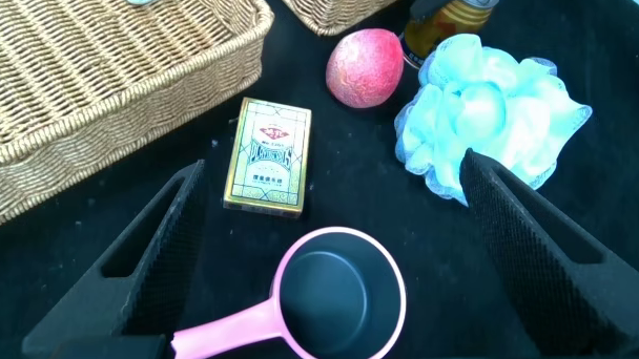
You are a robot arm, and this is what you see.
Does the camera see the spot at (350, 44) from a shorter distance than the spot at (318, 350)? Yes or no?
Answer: no
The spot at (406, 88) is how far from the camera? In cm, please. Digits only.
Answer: 36.6
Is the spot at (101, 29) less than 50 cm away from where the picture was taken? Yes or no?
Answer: yes
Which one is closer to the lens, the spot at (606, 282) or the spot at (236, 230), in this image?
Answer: spot at (606, 282)
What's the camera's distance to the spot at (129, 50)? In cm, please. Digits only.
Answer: 28.9
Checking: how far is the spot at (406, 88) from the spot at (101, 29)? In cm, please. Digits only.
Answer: 29.7
